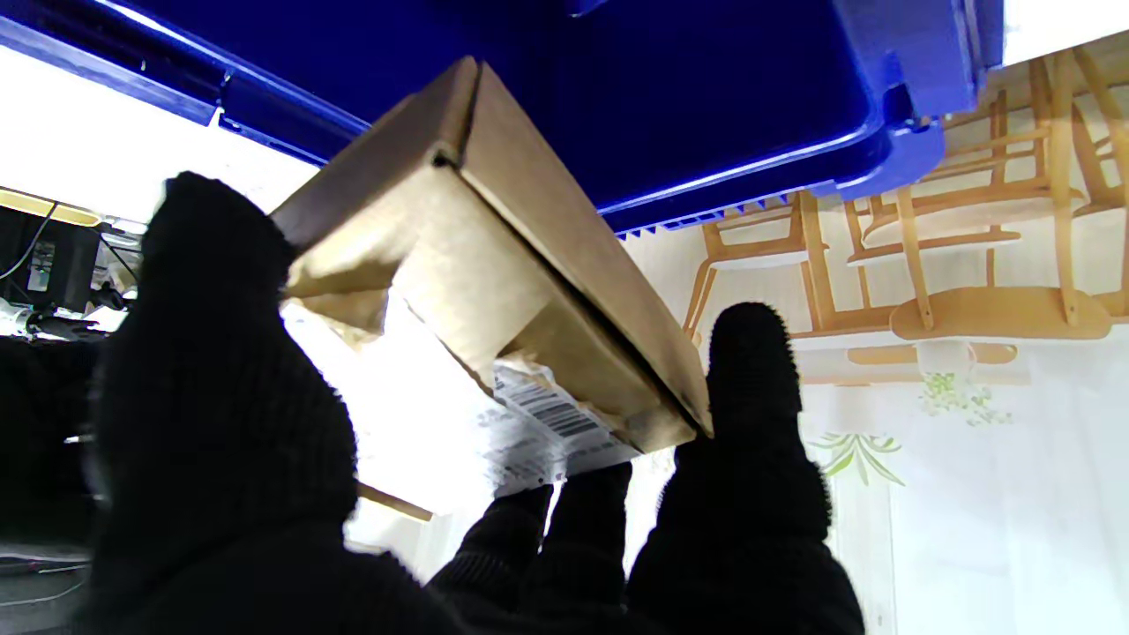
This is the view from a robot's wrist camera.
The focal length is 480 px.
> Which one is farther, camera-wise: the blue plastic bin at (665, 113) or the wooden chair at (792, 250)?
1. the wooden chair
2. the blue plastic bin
1. the wooden chair
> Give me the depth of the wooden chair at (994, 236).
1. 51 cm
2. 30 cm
1. 51 cm
